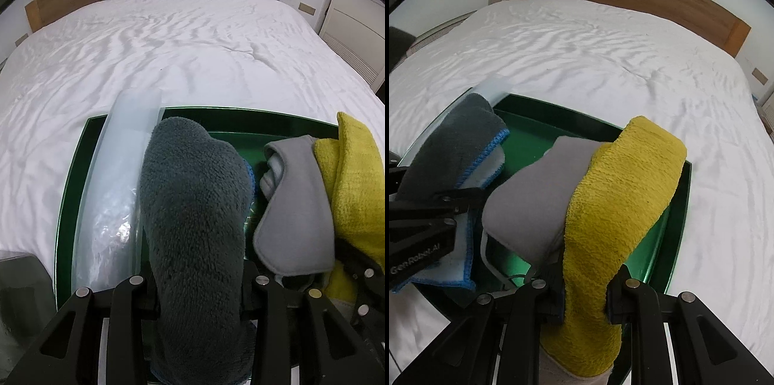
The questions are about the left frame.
Question: Of the green tray at pixel column 66, row 189 and the folded dark grey fleece cloth at pixel column 193, row 213, which sits deeper in the scene?
Answer: The green tray

Question: If I'm looking through this camera, how far away is the point at column 132, row 75?
Answer: 18.5 centimetres

Question: please estimate depth for the white bed at pixel column 166, row 53
Answer: 21.1 centimetres

Question: How much extra depth does the point at column 178, row 101 have over the point at column 229, row 247?
Answer: 10.1 centimetres

Question: Is the point at column 296, row 298 further away from the camera than the point at column 190, row 68?
Answer: No

Question: Compute the depth of the point at column 120, row 289 in camera coordinates.
Answer: 6.4 centimetres

